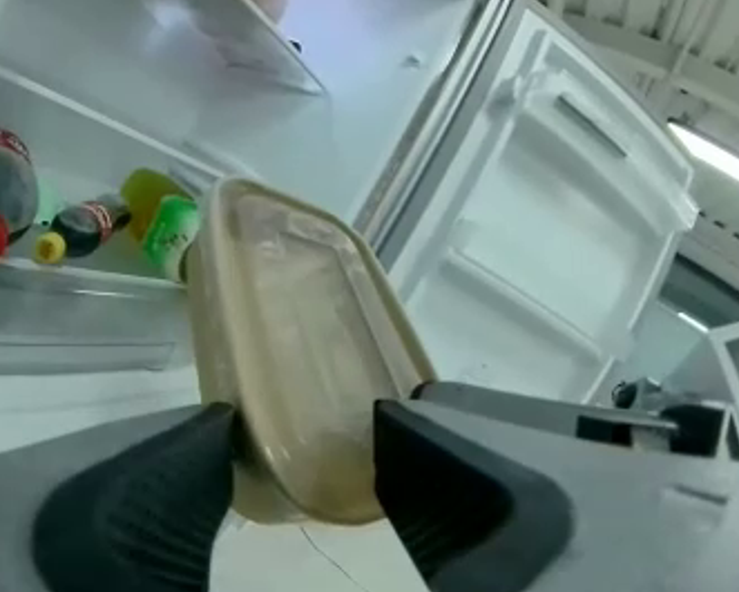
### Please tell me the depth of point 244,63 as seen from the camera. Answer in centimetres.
~50.7 cm

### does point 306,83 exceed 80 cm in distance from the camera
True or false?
false

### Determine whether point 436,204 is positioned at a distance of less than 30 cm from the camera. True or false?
false

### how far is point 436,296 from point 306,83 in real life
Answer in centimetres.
~38.9 cm

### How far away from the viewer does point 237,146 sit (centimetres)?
~52.0 cm

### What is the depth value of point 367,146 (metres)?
~0.447 m

